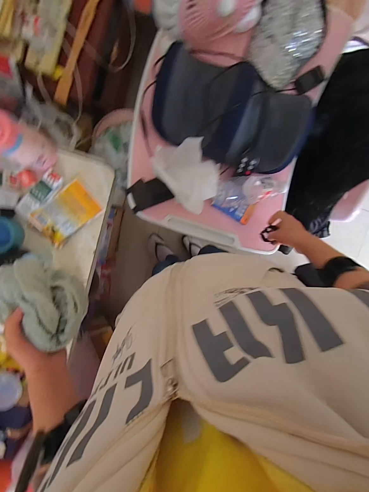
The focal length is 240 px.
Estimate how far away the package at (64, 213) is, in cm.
65.4
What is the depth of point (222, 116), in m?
0.492
